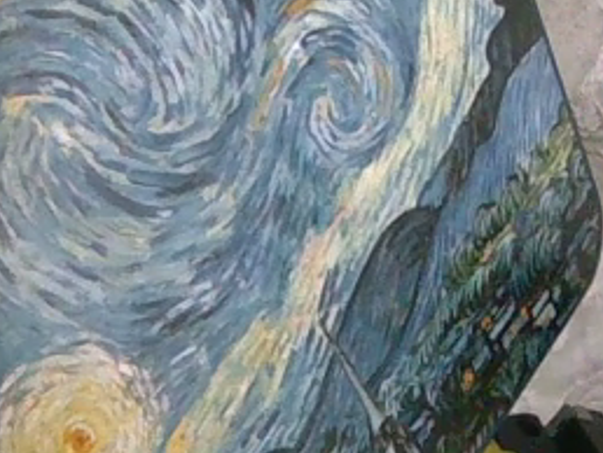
Operator: How far does the camera sit from the spot at x=174, y=451? No need to be exact.
Robot: about 10 cm
Operator: How far from the camera would you say the spot at x=412, y=47 is? No need to be exact.
Robot: about 13 cm
Operator: I wonder if the spot at x=10, y=288 is further away from the camera than the spot at x=440, y=211.
Robot: no
Operator: How far is the spot at x=255, y=440 from where the picture was taken? No need to be exact.
Robot: about 11 cm
Operator: How far from the camera would you say the spot at x=78, y=24 is? No need to be exact.
Robot: about 9 cm
